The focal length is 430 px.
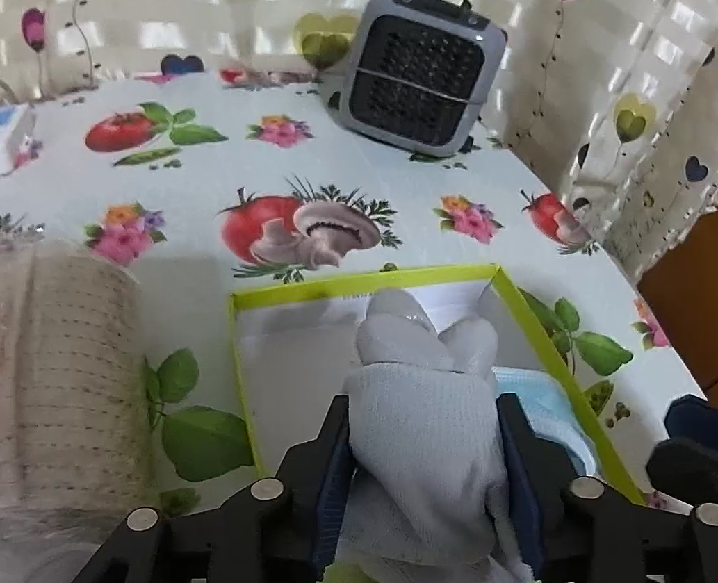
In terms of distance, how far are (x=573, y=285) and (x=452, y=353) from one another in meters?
0.227

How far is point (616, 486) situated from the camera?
0.526 ft

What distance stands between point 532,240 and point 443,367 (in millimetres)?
250

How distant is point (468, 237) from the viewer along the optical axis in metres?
0.302

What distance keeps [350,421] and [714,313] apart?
3.153ft

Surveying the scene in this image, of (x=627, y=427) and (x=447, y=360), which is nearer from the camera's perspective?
(x=447, y=360)

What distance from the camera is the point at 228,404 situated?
187mm

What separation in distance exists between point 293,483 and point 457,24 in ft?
1.045

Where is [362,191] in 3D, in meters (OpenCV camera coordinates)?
(0.002, -0.074, 0.311)

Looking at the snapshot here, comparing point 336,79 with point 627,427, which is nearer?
point 627,427

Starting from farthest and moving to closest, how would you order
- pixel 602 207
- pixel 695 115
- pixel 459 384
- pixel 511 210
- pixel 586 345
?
pixel 602 207 → pixel 695 115 → pixel 511 210 → pixel 586 345 → pixel 459 384

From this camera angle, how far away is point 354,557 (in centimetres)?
10.5

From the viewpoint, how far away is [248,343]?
204 millimetres

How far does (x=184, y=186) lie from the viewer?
27.6 centimetres

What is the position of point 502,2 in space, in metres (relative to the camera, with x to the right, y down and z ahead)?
(0.154, -0.342, 0.398)

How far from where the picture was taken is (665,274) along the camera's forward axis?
0.787 m

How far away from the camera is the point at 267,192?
28.9 cm
